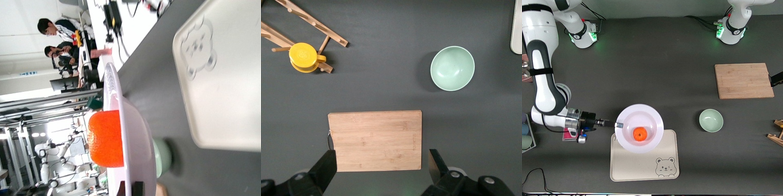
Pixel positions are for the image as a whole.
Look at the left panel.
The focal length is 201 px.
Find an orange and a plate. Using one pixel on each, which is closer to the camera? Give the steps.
Orange: at (105, 138), depth: about 19.2 cm
Plate: at (134, 144), depth: about 14.8 cm
Compare the depths: 14.8 < 19.2
Answer: plate
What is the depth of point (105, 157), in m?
0.193
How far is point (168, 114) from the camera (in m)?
0.602
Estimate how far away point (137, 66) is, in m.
0.772
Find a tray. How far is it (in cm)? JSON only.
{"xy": [244, 77], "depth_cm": 32.3}
